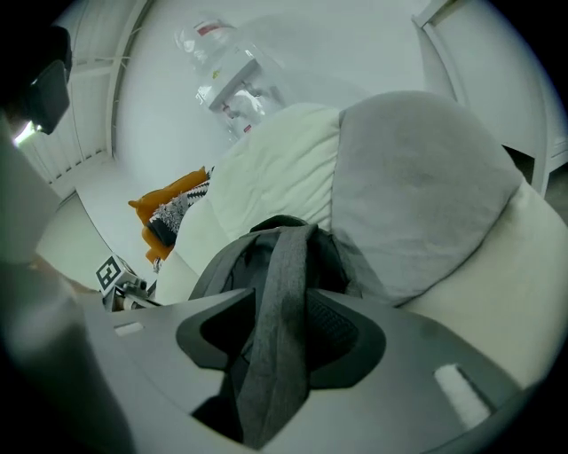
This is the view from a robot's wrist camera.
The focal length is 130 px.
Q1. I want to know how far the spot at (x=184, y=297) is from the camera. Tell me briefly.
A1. 13.8 inches or so.

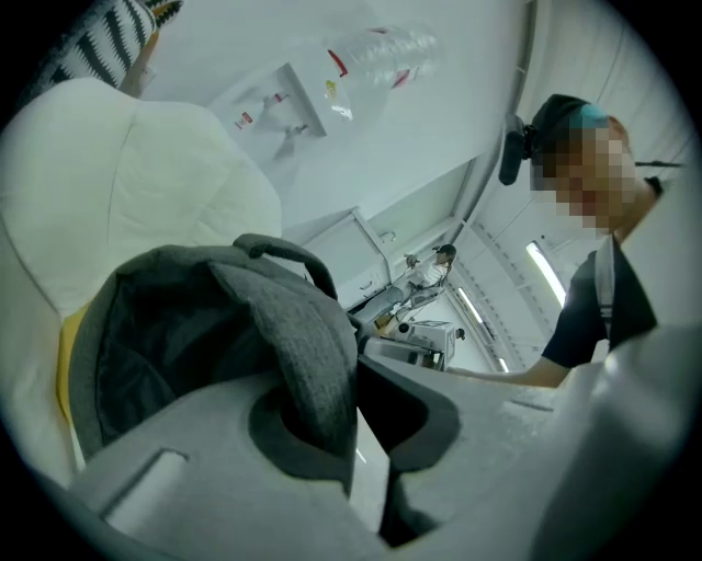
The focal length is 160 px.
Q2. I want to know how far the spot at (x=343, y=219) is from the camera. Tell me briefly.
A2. 49.5 inches or so.

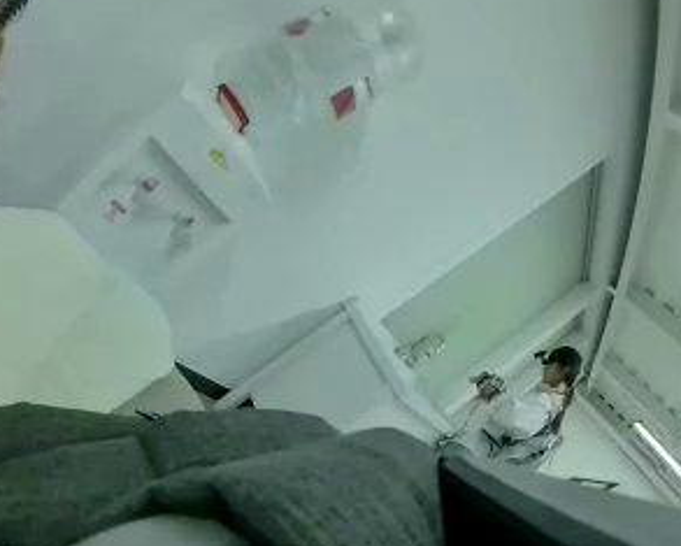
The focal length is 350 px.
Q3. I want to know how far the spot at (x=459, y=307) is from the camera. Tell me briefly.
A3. 84.6 inches or so.

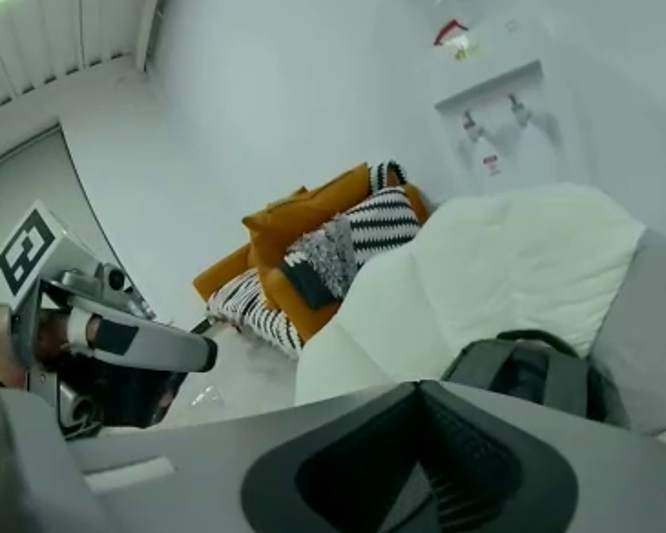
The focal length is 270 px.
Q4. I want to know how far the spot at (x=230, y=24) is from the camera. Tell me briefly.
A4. 52.1 inches or so.

